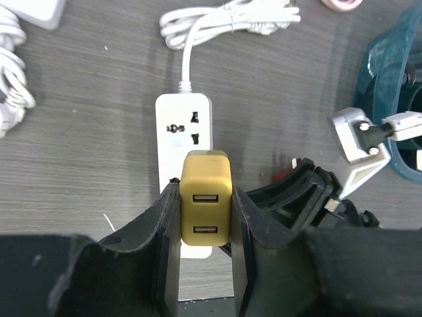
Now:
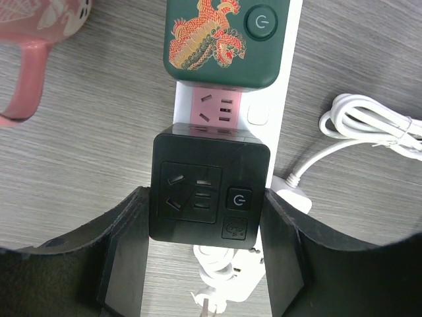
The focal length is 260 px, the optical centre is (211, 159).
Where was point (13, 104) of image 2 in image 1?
out of view
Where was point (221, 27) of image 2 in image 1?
out of view
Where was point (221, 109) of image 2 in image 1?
out of view
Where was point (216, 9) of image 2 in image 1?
out of view
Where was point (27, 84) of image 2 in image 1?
out of view
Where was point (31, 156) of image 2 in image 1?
out of view
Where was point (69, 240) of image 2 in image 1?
on the gripper
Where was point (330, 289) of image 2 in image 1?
on the gripper
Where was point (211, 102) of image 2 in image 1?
out of view
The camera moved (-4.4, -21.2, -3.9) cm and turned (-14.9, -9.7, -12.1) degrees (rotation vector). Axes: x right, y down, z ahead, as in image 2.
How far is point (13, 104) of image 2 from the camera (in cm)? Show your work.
In image 1: out of view, so can't triangulate
Depth by eye ≈ 15.5 cm
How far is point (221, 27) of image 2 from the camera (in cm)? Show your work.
In image 1: out of view, so can't triangulate
Depth by eye ≈ 11.4 cm
